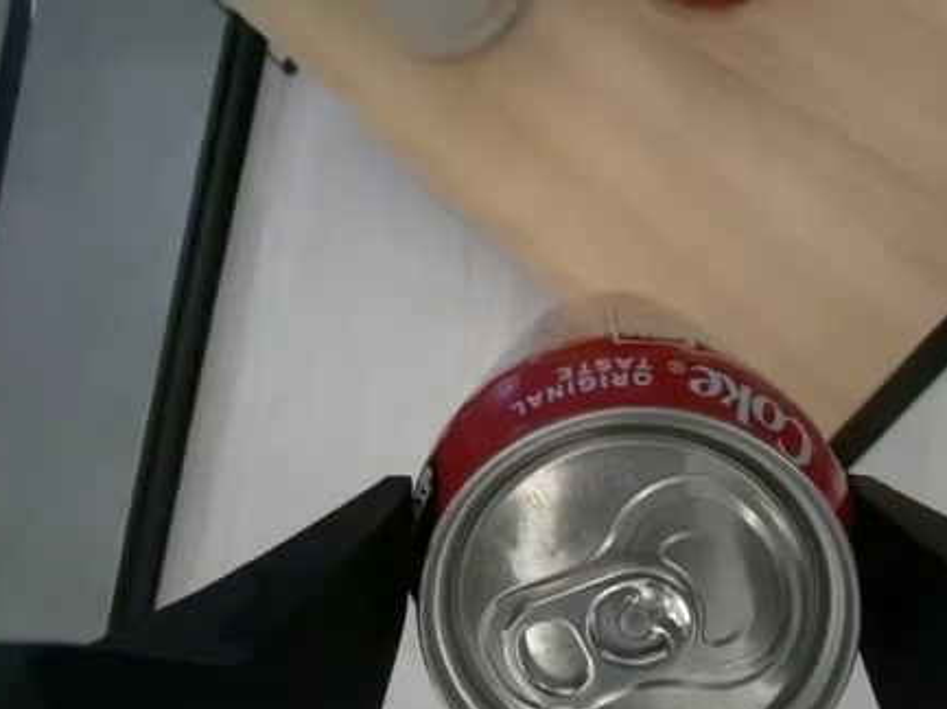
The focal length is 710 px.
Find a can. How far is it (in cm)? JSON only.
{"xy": [637, 591], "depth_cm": 8.7}
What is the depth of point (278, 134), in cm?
47.5
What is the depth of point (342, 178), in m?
0.463
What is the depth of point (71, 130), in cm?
142.5
